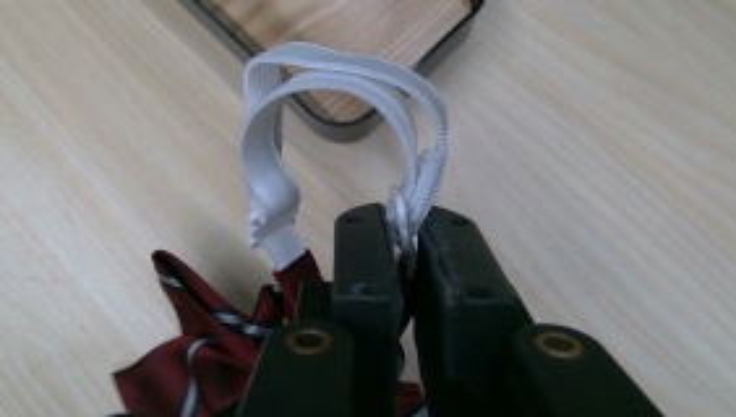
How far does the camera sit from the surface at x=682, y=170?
26.2 centimeters.

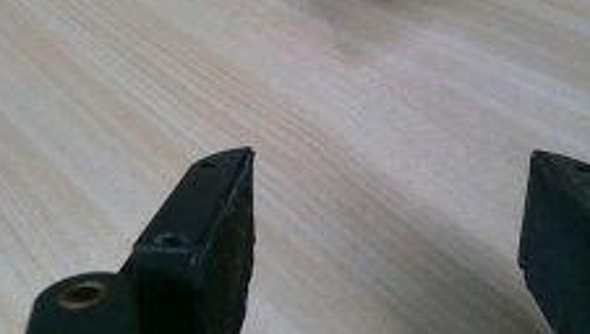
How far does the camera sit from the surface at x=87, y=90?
19.0 centimeters.

